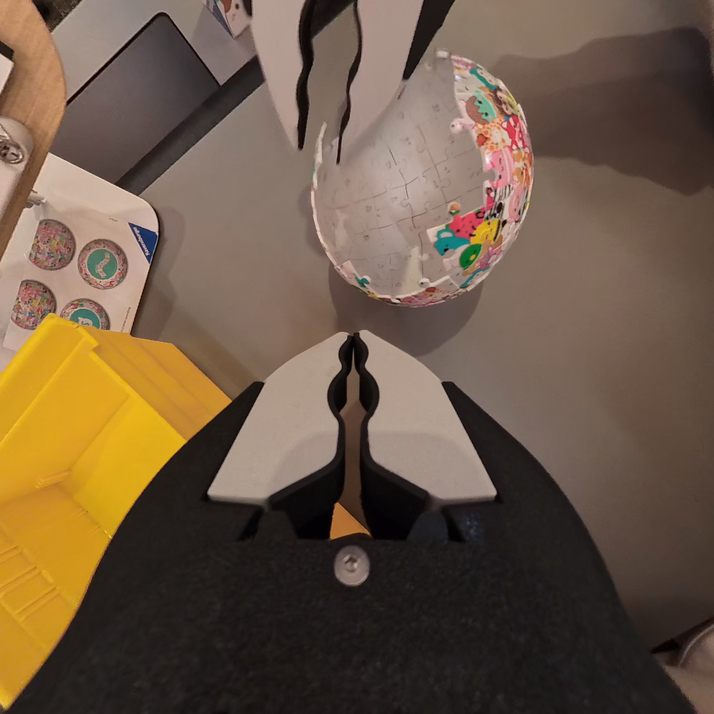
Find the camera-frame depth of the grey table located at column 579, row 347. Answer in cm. Estimated at 24.2 centimeters.
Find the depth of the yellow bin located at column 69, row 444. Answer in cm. Estimated at 26.9 centimeters.
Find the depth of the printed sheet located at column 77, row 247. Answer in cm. Estimated at 27.8 centimeters.
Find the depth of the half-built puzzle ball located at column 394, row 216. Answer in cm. Estimated at 14.4 centimeters.
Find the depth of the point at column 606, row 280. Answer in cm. Estimated at 23.9 centimeters.
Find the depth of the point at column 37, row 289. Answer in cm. Estimated at 28.0 centimeters.
